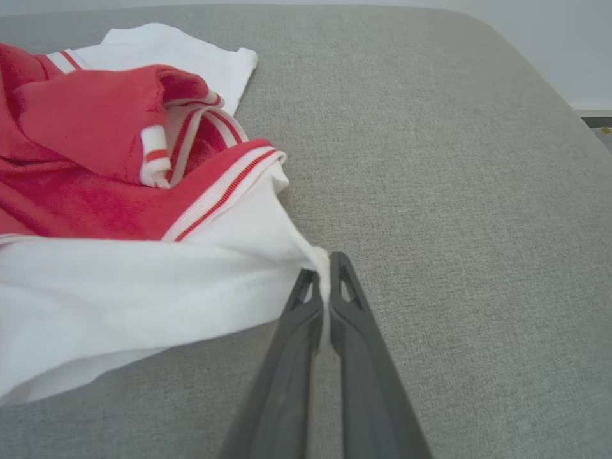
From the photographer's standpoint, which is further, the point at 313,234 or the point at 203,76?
the point at 203,76

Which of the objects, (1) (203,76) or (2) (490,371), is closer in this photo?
(2) (490,371)

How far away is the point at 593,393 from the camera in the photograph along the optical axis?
0.459ft

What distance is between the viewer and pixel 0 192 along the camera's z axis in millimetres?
168

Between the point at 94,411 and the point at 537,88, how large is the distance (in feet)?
1.370

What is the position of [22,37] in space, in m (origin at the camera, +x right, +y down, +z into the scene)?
(-0.247, -0.167, 0.295)

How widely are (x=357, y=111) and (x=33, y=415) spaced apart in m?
0.255

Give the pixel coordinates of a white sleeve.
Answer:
(139,299)

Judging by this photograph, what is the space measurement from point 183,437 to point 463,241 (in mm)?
177

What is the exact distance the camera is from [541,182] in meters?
0.210

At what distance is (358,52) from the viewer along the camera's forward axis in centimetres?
29.3

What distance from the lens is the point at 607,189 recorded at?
0.212 metres

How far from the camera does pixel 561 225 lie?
0.190 meters

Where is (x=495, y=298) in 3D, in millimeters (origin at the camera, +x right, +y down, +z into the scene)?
(107, 39, 163)

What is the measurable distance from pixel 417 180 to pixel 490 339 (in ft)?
0.352

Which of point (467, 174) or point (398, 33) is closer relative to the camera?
point (467, 174)

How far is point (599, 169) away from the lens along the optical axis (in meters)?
0.224

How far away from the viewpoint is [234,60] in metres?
0.257
